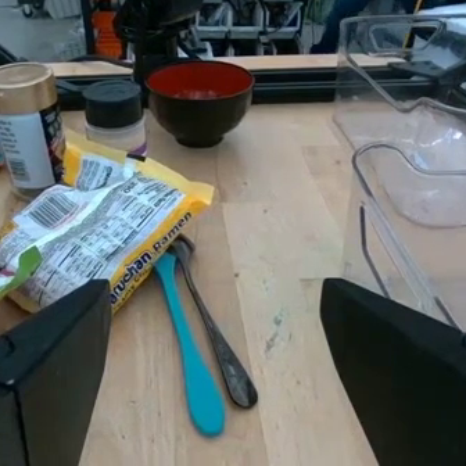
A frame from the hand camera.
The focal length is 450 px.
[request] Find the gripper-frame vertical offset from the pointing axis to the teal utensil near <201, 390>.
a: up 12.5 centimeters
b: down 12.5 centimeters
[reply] b
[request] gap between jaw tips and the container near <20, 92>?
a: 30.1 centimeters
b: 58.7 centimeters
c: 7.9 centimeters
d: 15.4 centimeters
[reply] a
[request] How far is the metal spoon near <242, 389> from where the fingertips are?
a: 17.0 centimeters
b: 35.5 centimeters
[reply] a
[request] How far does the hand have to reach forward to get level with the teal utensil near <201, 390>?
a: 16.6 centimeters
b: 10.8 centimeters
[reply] b
